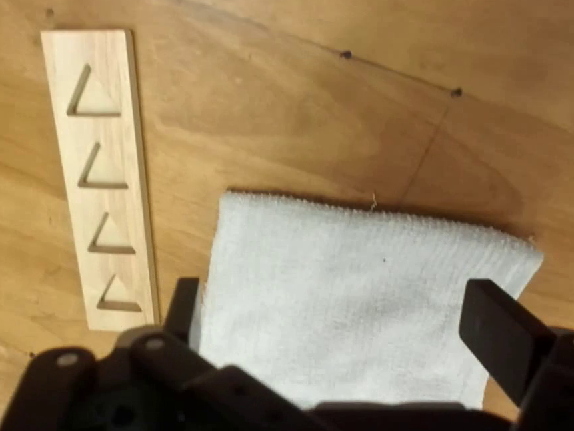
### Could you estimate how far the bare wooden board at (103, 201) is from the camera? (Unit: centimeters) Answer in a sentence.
Looking through the camera, the bare wooden board at (103, 201) is about 32.9 cm away.

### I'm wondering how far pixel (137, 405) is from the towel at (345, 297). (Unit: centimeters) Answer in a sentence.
The 3D distance between the towel at (345, 297) and pixel (137, 405) comes to 24.8 cm.

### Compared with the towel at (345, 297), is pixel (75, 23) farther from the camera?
No

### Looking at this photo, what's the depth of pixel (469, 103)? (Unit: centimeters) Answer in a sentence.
From where the picture was taken, pixel (469, 103) is about 30.0 cm away.

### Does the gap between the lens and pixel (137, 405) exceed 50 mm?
Yes

